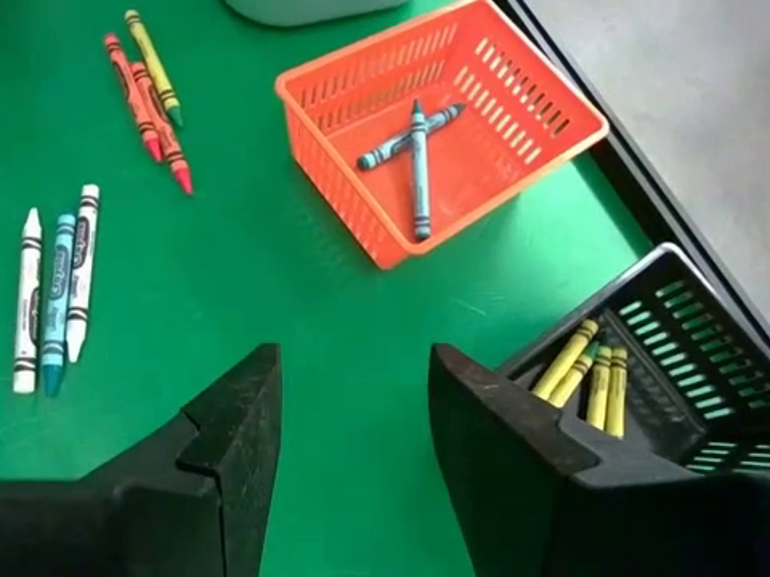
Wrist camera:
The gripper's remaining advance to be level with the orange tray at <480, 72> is 256 millimeters.
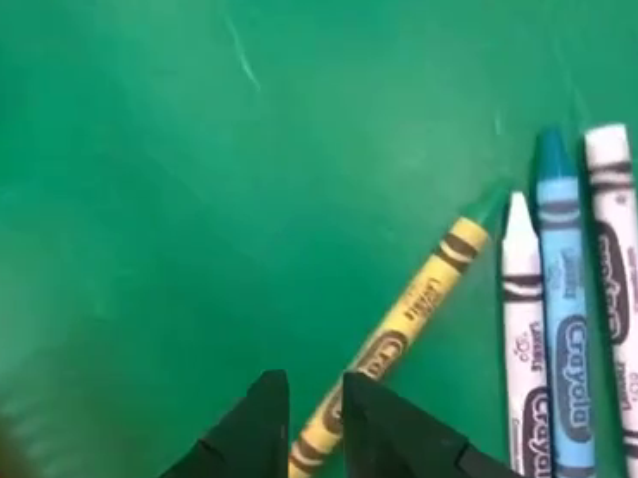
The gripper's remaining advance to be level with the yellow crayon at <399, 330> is 27 millimeters.
